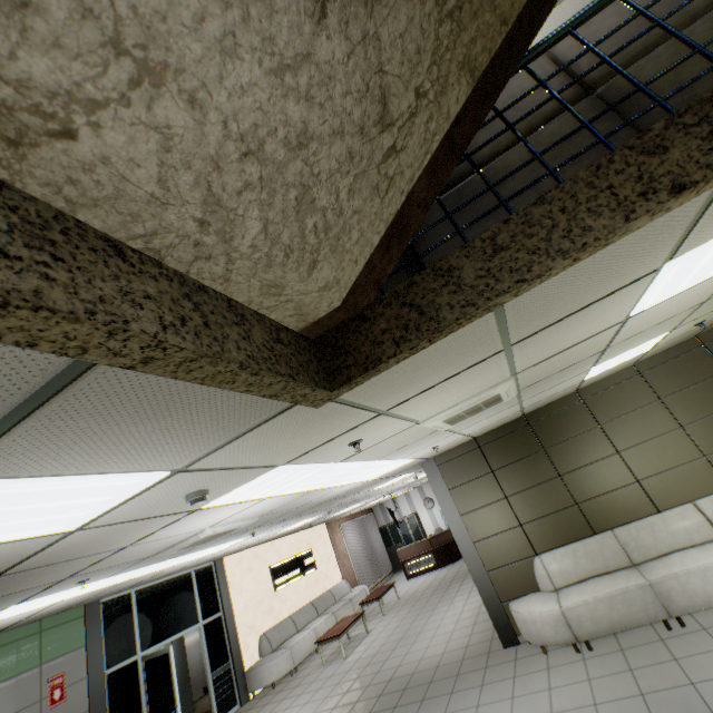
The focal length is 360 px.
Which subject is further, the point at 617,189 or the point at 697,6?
the point at 697,6

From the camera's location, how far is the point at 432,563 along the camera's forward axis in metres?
14.7

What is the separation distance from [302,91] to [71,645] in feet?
32.1

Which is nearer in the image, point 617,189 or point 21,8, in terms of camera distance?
point 21,8

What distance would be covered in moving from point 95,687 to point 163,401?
894 cm

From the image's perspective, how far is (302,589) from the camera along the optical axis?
12211mm

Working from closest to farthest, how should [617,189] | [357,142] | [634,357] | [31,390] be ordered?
[31,390], [357,142], [617,189], [634,357]

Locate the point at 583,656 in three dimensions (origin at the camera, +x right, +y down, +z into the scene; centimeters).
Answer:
(313, 415, 493)

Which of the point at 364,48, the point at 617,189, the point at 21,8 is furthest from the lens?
the point at 617,189

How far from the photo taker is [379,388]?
2168mm

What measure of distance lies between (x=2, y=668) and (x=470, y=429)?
8.53 metres

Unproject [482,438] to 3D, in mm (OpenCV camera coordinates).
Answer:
(2484, 1609, 7004)

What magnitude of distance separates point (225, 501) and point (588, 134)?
386cm

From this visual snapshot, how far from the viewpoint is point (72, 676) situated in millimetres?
6441

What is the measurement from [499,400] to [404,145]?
3.12 metres

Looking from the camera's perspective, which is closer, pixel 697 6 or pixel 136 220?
pixel 136 220

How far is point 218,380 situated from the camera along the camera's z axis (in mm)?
1187

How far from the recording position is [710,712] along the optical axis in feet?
10.9

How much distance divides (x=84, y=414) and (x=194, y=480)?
136 cm

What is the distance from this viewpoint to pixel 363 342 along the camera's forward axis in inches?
65.7

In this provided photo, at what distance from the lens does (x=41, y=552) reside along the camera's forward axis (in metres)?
2.54

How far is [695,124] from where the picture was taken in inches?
50.8

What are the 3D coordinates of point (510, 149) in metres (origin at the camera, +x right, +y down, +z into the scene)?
(0.85, -1.14, 1.96)
